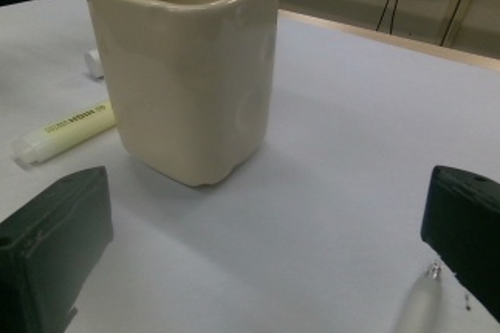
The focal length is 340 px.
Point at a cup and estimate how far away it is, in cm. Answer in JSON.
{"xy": [188, 70], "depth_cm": 15.3}
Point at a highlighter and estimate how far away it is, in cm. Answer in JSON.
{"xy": [67, 129], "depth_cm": 23.2}
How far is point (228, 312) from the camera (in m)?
0.149
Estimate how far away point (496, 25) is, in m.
1.169
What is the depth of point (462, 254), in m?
0.081
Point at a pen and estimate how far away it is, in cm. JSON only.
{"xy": [417, 308], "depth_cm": 14.9}
